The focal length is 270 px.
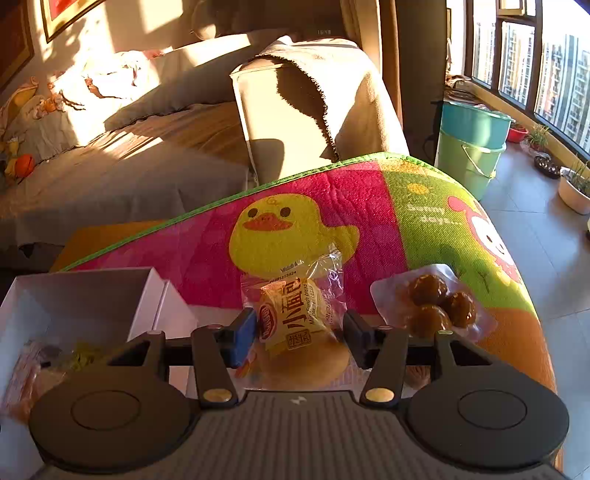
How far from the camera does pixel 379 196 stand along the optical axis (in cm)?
28.0

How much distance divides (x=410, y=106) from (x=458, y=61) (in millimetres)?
2878

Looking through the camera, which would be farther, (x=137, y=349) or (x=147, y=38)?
(x=147, y=38)

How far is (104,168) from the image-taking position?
26.46 inches

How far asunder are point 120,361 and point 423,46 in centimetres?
110.0

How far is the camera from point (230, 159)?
0.57 metres

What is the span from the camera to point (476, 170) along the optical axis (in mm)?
948

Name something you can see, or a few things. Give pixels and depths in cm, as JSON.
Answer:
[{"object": "mat", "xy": [368, 221], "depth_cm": 25.4}, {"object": "box", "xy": [74, 291], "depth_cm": 16.5}, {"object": "small yellow-labelled bread packet", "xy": [295, 321], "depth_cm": 12.4}]

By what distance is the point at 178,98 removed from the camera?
0.95m

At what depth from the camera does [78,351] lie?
0.16 m

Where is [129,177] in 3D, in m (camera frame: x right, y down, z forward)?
(-0.437, -0.185, 0.600)

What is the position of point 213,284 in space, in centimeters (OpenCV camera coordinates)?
(-7.2, 3.0, 22.5)

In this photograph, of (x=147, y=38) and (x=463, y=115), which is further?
(x=147, y=38)

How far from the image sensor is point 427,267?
203 mm

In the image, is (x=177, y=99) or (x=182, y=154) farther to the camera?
(x=177, y=99)

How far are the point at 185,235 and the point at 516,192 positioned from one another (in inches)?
63.08

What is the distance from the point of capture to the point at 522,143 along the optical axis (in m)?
1.49

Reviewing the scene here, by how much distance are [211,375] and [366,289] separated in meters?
0.16
